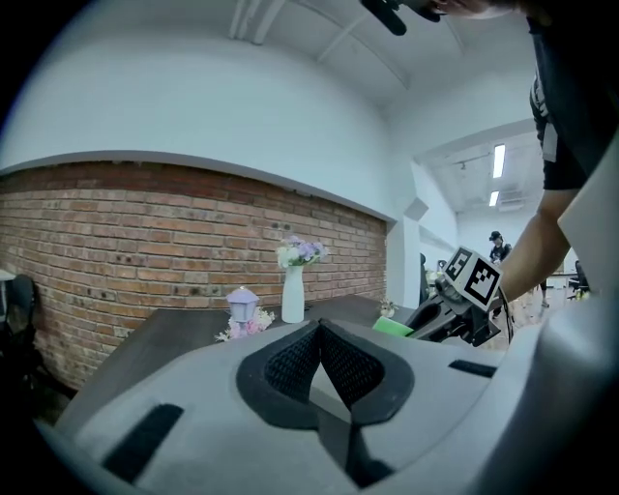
Q: How far apart, point to point, are the point at (391, 198) and the point at (432, 316), in feet?
A: 4.3 feet.
Q: depth check: the point at (180, 202) vs the point at (421, 266), which is farther
A: The point at (421, 266).
Q: Which is closer to where the photo was taken from, the point at (432, 316) or the point at (371, 293)?
A: The point at (432, 316).
Q: Say the depth of the point at (427, 229). Give it in feet.
A: 5.7 feet.
